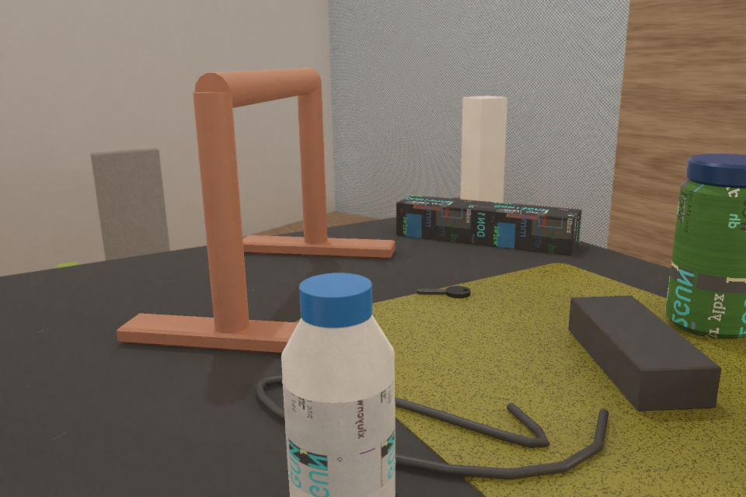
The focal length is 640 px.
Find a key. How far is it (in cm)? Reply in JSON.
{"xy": [447, 291], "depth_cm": 53.0}
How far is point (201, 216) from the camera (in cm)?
393.0
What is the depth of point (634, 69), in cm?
93.8
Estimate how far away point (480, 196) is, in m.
2.977
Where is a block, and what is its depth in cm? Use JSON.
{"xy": [643, 354], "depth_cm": 36.3}
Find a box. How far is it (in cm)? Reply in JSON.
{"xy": [490, 224], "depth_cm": 66.4}
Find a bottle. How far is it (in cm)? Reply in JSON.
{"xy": [339, 393], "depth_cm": 25.1}
